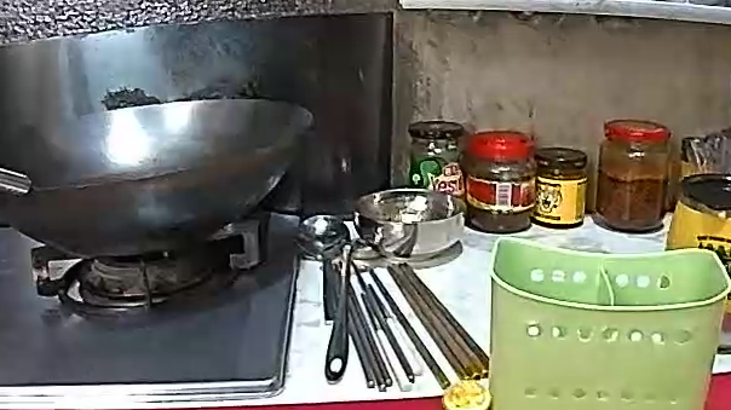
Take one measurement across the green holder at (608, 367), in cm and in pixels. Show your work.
Real span ≈ 13.4 cm
Edge pixels: (489, 357), (711, 373)
Span in pixels = √((711 - 489)² + (373 - 357)²) = 223 px
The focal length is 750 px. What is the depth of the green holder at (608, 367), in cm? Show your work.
Depth = focal length · real span / span in pixels = 750 · 13.4 / 223 = 45.1 cm
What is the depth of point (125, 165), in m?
0.785
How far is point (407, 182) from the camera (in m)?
0.945
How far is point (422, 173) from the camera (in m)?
0.881
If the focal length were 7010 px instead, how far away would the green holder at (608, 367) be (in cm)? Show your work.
Depth = focal length · real span / span in pixels = 7010 · 13.4 / 223 = 421.2 cm
